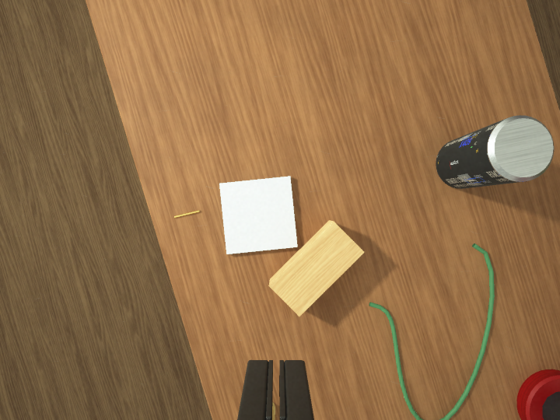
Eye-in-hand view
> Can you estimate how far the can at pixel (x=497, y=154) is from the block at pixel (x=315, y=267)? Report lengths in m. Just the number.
0.225
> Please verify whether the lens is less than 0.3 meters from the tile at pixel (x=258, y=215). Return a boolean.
False
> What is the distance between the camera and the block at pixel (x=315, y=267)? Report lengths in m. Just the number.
0.417
